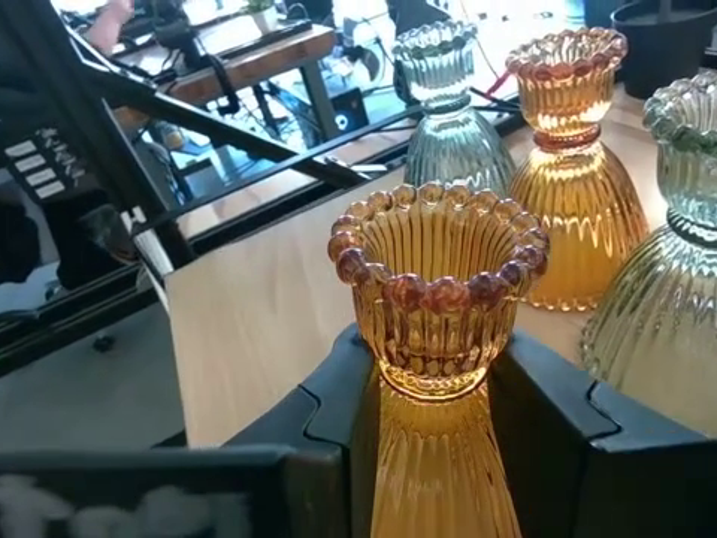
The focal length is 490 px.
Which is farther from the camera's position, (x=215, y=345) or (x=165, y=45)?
(x=165, y=45)

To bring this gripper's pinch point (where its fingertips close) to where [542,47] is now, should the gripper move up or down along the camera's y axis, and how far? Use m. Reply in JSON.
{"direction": "up", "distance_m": 0.097}

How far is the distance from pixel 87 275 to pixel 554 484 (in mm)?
2016

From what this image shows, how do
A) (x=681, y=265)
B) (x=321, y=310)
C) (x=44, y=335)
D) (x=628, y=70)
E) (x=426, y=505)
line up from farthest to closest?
(x=628, y=70), (x=44, y=335), (x=321, y=310), (x=681, y=265), (x=426, y=505)

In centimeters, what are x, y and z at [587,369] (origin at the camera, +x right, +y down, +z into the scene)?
(7.9, 3.5, 16.1)

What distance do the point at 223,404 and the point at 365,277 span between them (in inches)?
5.58

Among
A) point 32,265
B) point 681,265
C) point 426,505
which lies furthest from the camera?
point 32,265

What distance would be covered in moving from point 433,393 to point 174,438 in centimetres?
162.1

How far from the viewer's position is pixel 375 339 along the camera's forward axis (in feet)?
0.287

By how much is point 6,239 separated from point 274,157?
5.012 ft

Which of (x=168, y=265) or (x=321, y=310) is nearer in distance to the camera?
(x=321, y=310)

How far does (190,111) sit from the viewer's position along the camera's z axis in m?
0.470

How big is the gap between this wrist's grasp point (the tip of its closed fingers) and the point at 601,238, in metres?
0.107

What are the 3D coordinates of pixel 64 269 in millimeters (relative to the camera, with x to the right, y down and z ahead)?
(-1020, 3, 1770)

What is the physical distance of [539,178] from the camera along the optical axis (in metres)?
0.181

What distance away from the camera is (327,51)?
1.492 metres

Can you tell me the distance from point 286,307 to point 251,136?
31.5 cm

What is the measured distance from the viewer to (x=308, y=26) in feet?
5.067

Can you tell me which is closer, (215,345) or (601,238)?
(601,238)

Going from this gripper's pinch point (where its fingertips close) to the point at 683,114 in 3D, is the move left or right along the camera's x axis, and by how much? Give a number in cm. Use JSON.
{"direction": "right", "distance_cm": 6.1}

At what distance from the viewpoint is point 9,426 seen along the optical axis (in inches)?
70.45

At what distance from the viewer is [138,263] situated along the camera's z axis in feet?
1.886

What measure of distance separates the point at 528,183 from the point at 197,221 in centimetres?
55.2

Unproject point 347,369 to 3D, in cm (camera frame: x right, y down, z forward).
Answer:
(-0.2, 1.7, 8.1)

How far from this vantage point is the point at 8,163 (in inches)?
55.79

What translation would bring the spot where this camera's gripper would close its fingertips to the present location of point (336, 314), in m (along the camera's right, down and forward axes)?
(-0.028, 0.003, 0.114)

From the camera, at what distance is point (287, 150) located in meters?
0.523
